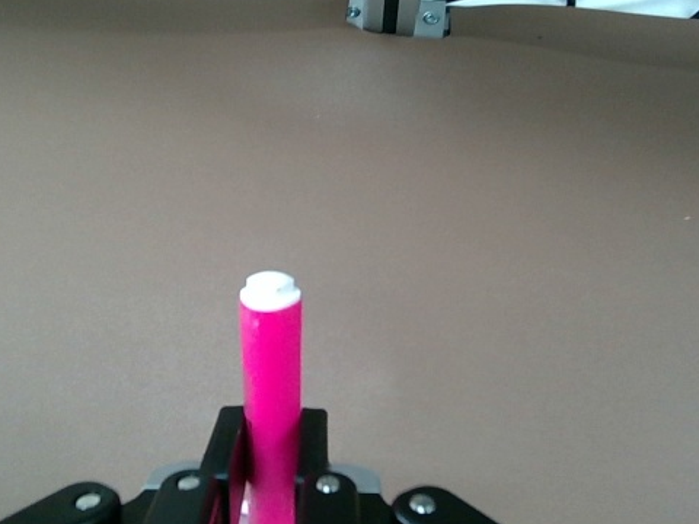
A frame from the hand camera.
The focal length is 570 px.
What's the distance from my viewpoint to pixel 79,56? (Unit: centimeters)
It's roughly 41.4 cm from the lens.
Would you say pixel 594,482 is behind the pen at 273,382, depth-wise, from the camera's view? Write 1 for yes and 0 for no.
1
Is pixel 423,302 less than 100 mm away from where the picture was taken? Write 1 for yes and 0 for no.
0
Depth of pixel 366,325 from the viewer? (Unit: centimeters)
It's roughly 34.1 cm from the lens.
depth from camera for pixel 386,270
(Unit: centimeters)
Pixel 386,270 sits about 35.4 cm away.
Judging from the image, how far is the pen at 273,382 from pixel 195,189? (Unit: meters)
About 0.263 m apart.
